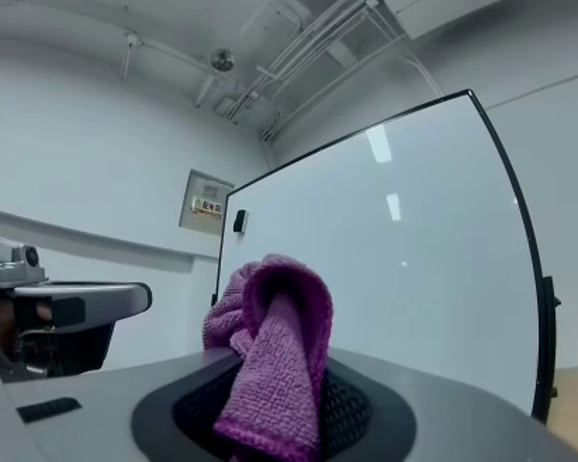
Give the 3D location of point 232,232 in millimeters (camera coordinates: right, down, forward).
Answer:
(-287, 6, 1055)

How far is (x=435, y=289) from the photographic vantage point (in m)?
0.45

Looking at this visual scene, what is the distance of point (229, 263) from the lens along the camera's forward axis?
1.00 meters

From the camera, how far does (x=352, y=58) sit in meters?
1.62

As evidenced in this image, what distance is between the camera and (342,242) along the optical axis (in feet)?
2.13

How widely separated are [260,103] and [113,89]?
1.46m

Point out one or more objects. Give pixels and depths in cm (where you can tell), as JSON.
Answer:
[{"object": "whiteboard", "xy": [398, 270], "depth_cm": 51.9}, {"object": "purple cloth", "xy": [273, 360]}]

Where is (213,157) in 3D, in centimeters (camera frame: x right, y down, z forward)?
(-73.7, -72.3, 194.7)

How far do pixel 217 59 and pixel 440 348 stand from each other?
2.12 meters

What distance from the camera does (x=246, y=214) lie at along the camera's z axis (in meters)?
1.00

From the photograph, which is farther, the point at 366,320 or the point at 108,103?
the point at 108,103

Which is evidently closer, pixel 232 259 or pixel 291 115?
pixel 232 259

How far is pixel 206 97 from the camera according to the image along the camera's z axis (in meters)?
1.93

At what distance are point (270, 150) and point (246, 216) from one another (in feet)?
5.60

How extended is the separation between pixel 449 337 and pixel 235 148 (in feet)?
7.55

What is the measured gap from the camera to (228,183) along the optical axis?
2.01 m

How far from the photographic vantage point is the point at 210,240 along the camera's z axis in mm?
1757

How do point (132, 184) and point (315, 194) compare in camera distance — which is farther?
point (132, 184)
